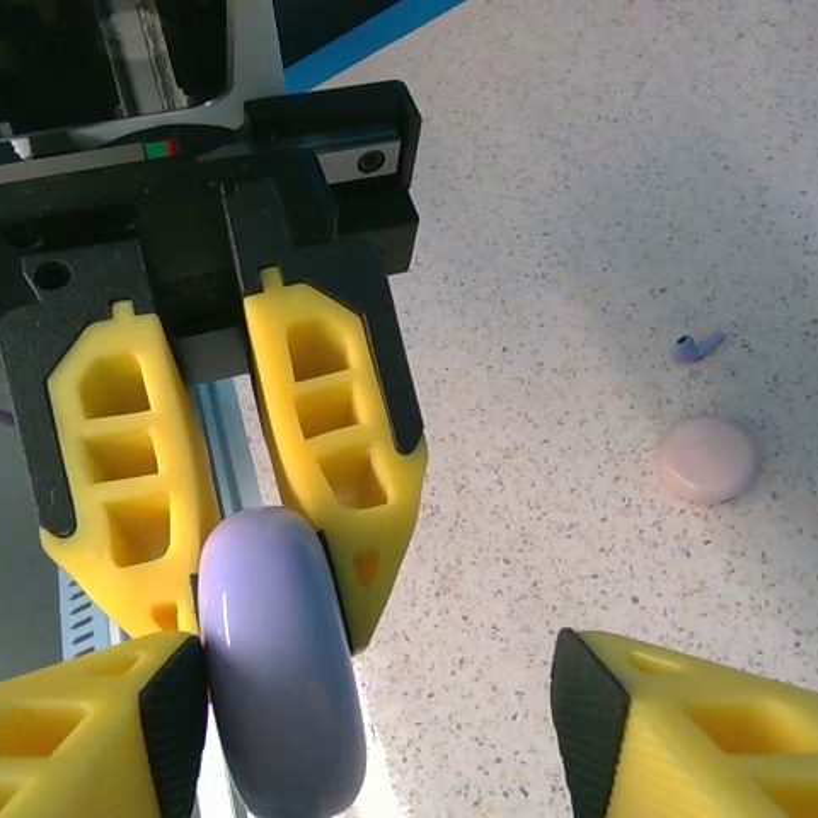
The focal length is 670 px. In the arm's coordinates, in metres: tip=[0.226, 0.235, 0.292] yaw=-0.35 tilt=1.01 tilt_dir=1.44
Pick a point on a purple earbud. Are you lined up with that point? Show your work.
Purple earbud: pixel (685, 350)
Spot straight below the gripper: (570, 751)
Offset right in the picture ≈ 0.098 m
Offset up in the picture ≈ 0.207 m
Picture right, in the arm's axes = (cos(yaw), sin(yaw)) = (cos(-0.35), sin(-0.35)) = (0.939, -0.343)
Picture up, in the arm's axes = (-sin(yaw), cos(yaw)) = (0.343, 0.939)
Move = offset right × picture right + offset up × picture up = 0.098 × (0.939, -0.343) + 0.207 × (0.343, 0.939) = (0.163, 0.161) m
Target = tip + move = (0.226, 0.235) + (0.163, 0.161) = (0.389, 0.396) m
Length of the move = √(0.163² + 0.161²) = 0.229 m
Lined up (within 0.02 m)? 0.229 ≥ 0.02, so no
